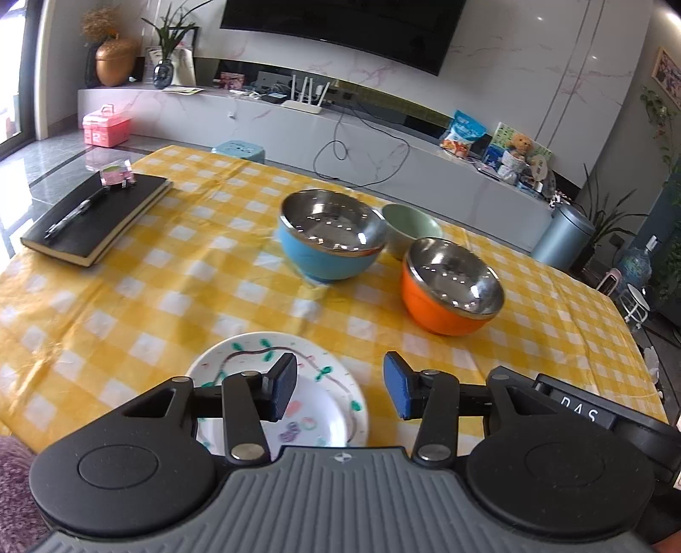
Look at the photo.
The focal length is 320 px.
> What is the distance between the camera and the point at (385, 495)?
4.7 cm
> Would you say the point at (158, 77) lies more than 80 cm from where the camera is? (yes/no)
yes
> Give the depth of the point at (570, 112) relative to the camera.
123.2 cm
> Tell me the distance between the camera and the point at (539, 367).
34.4 cm
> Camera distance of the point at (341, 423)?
20.8 cm
